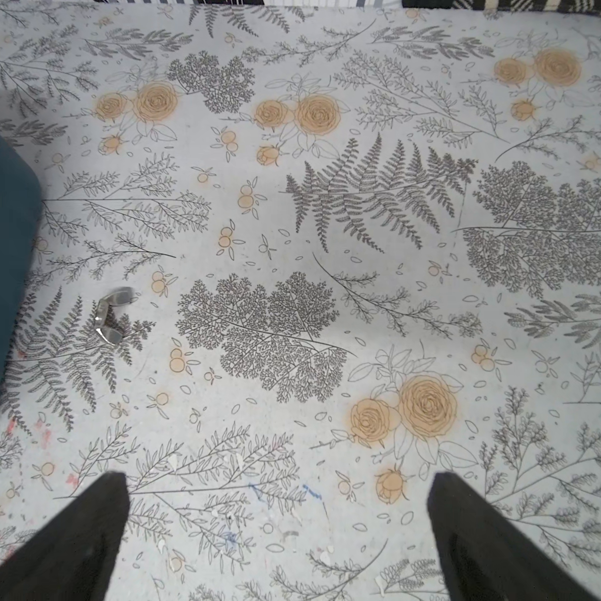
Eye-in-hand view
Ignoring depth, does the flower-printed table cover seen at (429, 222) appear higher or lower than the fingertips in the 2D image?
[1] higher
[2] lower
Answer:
[1] higher
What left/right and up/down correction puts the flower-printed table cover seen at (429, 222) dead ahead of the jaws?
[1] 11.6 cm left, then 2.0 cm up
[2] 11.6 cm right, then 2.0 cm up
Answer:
[2] 11.6 cm right, then 2.0 cm up
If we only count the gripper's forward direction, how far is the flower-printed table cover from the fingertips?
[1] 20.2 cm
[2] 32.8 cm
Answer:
[1] 20.2 cm
